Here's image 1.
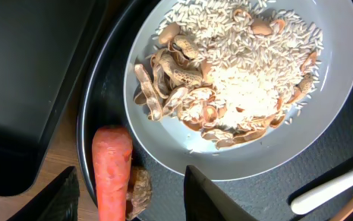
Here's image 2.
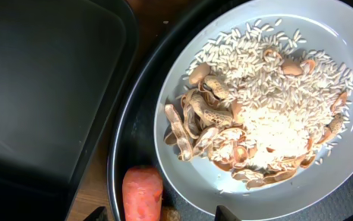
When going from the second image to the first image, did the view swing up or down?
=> Down
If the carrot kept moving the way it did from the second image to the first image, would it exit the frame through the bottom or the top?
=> The top
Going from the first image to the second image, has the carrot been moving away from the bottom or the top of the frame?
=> The top
